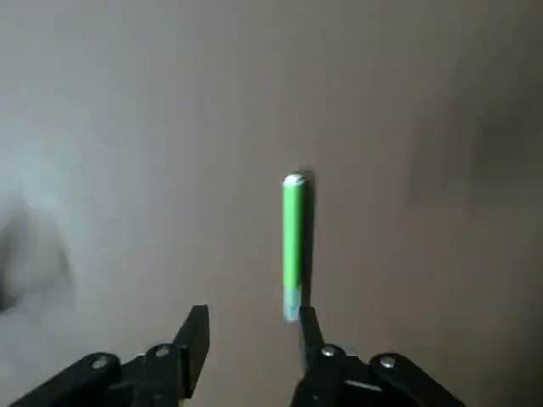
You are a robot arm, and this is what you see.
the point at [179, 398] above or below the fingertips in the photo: Below.
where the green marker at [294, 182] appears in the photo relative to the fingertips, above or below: Above.
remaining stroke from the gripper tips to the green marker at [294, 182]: 10.4 centimetres.
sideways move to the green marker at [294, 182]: Right by 2.5 centimetres.
